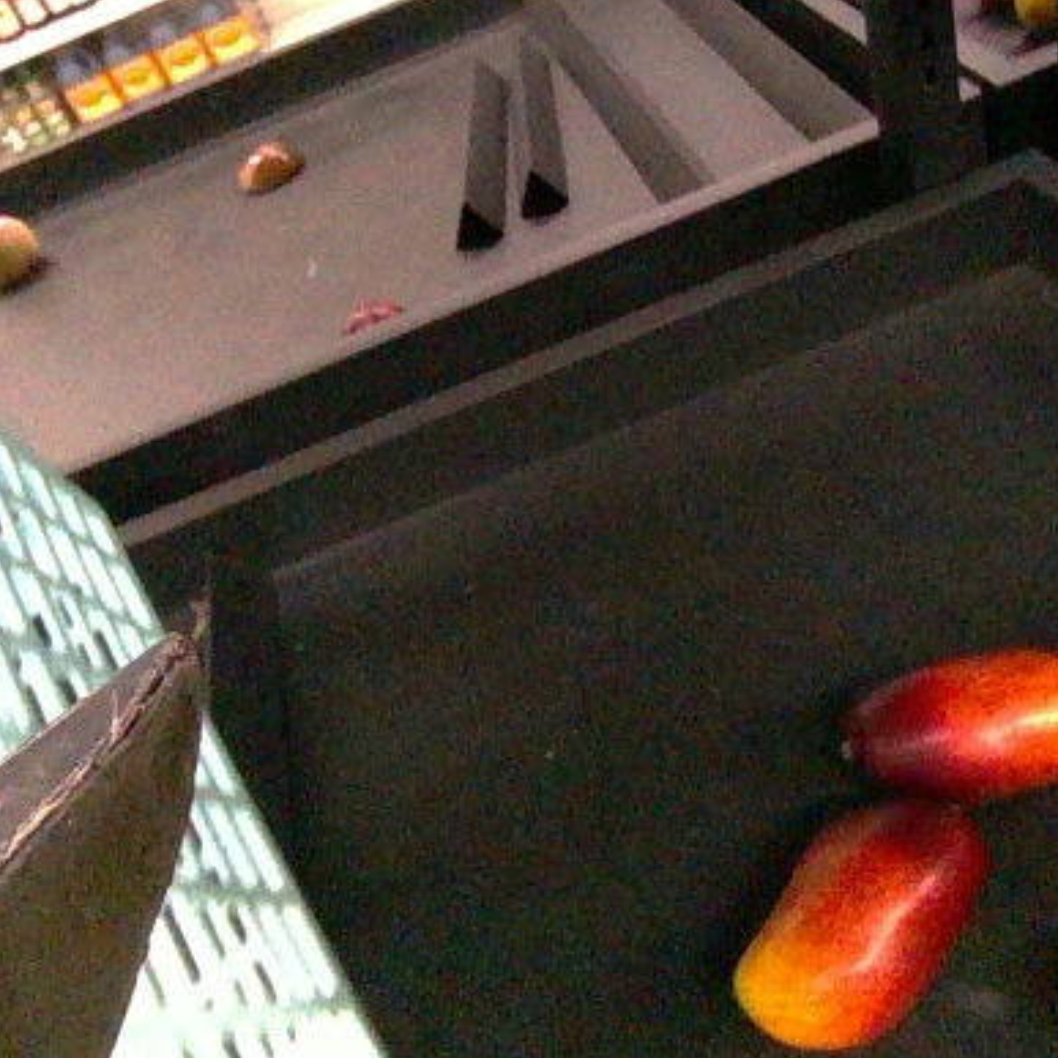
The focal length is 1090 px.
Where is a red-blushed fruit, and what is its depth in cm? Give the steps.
Location: (873, 911)
Opposite edges: (791, 879), (938, 968)
Size in pixels = √((938 - 791)² + (968 - 879)²) = 172 px
Real size ≈ 6.5 cm
Distance = focal length × real size / size in pixels = 1090 × 6.5 / 172 = 41.2 cm
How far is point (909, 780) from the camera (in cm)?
48.2
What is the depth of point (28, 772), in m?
0.078
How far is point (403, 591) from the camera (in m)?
0.715
